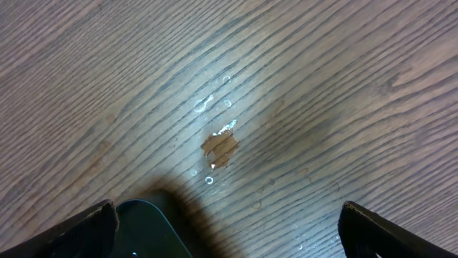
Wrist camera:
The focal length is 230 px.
tcp to the small wet stain at x=220, y=146 along the approach axis, how far
Use a full sentence.

To be level with the small wet stain at x=220, y=146, the gripper must still advance 0.115 m.

What's the horizontal offset of the small wet stain at x=220, y=146 from the tool tip in this view? Use a full sentence.

Measured sideways from the fingers, the position of the small wet stain at x=220, y=146 is 0.007 m to the left.

